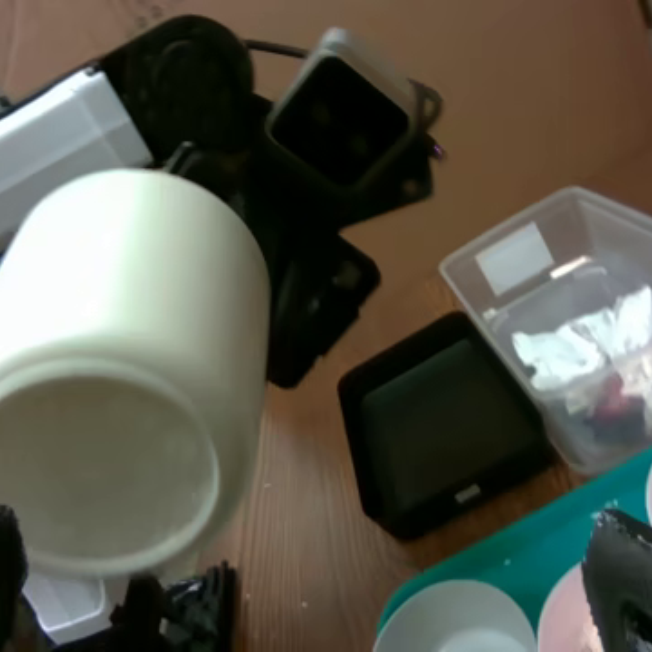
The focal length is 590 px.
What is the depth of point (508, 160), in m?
0.911
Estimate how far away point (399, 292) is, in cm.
98.1
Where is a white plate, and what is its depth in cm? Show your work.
Location: (459, 616)
Endpoints: (392, 615), (524, 615)
Apparent size = 524 - 392 = 132 px
True size: about 9.5 cm
Distance from the camera = focal length * true size / apparent size = 590 * 9.5 / 132 = 42.5 cm
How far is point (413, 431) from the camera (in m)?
0.666
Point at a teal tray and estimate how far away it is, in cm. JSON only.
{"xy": [527, 555], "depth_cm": 46.5}
